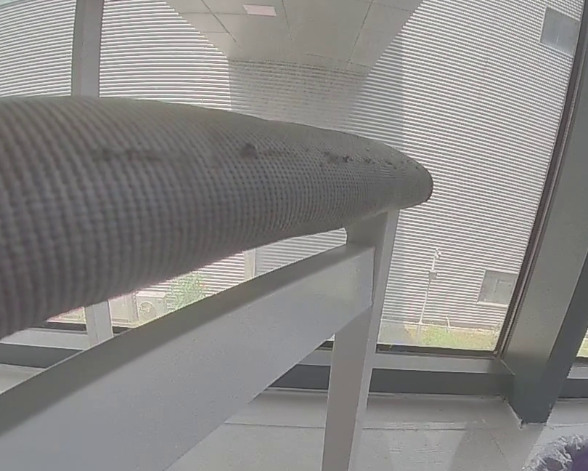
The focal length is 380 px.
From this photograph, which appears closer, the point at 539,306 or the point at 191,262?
the point at 191,262

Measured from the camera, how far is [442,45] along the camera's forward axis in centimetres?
60.3

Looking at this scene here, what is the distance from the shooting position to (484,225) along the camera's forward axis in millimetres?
666

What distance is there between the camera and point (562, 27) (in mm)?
567

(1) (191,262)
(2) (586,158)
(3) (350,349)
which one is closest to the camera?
(1) (191,262)

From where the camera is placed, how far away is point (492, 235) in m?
0.668

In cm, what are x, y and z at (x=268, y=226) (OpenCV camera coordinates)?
(-0.6, -0.2, 8.7)

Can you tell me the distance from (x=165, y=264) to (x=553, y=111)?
0.772 m

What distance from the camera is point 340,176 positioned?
0.376 ft

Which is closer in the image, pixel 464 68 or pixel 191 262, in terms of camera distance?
pixel 191 262

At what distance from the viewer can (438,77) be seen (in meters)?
0.615

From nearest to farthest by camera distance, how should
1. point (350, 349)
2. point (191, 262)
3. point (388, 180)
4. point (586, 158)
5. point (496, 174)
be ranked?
point (191, 262)
point (388, 180)
point (350, 349)
point (586, 158)
point (496, 174)

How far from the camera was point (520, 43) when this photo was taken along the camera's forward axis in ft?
1.921

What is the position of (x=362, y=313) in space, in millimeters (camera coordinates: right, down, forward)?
(44, 50, 239)

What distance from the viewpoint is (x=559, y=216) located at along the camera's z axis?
584mm

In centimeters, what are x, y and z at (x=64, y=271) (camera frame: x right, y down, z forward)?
(-3.2, 0.3, 5.0)

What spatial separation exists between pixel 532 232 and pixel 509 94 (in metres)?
0.267

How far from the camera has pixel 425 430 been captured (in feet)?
1.868

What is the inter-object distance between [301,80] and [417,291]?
0.438 m

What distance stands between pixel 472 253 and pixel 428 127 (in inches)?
9.97

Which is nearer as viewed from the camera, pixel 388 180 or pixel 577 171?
pixel 388 180

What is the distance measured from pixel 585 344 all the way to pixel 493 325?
283 mm

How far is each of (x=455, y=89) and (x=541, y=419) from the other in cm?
65.3
